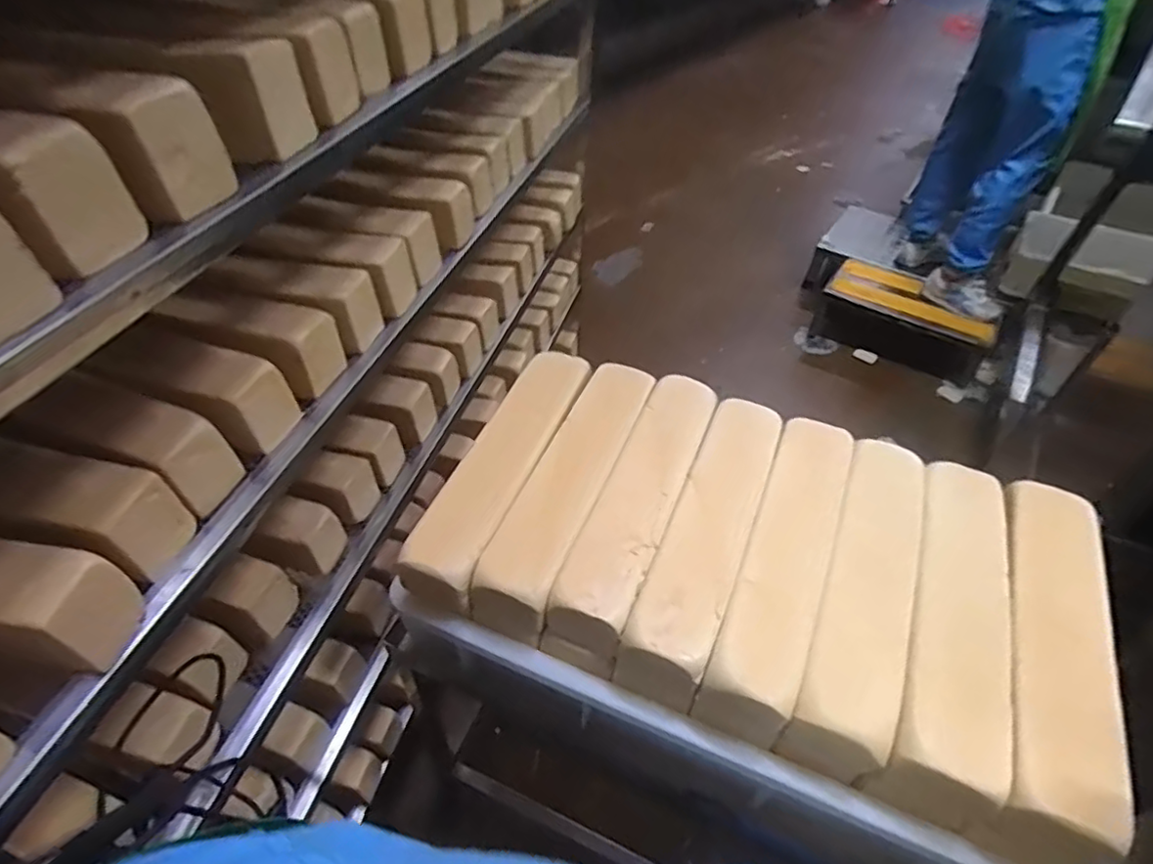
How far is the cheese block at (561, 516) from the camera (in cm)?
66.8
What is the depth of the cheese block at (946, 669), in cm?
56.8
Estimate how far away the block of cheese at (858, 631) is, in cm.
59.5
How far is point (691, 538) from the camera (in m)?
0.592
